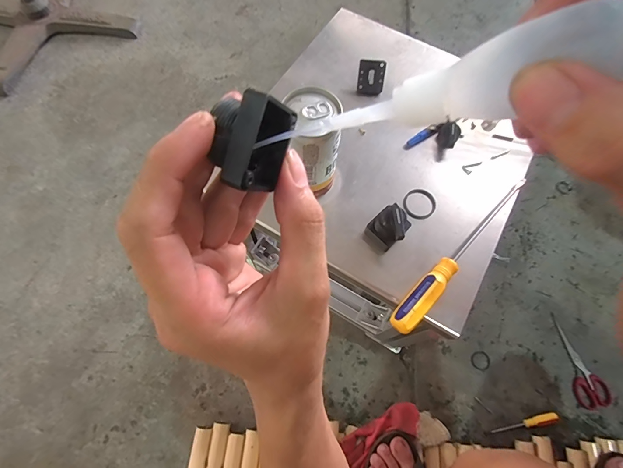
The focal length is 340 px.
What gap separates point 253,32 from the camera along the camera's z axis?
996mm

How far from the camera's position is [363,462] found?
1.734 ft

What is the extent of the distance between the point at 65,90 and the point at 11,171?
0.879 feet

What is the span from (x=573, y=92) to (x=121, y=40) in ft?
3.974

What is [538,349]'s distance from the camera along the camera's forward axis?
66.9 centimetres

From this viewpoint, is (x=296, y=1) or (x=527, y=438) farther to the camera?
(x=296, y=1)

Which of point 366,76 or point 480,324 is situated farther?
point 480,324

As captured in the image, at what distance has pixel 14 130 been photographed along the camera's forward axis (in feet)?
2.864

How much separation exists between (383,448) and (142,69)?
1063 mm

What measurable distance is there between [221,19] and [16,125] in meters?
0.623

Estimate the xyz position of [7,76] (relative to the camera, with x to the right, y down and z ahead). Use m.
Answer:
(-0.825, -0.427, 0.930)

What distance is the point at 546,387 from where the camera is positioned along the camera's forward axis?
0.645m

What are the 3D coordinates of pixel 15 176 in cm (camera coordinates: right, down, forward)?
(-70.3, -13.6, 81.7)

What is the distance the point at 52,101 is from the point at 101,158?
0.263m

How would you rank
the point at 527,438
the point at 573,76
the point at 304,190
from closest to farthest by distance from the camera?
the point at 573,76 < the point at 304,190 < the point at 527,438

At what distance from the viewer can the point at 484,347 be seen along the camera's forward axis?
2.193 feet

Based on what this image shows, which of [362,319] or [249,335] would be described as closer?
[249,335]

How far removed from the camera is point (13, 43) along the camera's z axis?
95.3 centimetres

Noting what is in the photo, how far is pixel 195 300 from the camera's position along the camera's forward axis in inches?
4.99

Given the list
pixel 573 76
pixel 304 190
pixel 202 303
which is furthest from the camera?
pixel 304 190

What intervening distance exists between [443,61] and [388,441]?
0.564 m

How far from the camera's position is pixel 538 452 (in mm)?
579

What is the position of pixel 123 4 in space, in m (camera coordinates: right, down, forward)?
(-0.588, -0.717, 1.064)
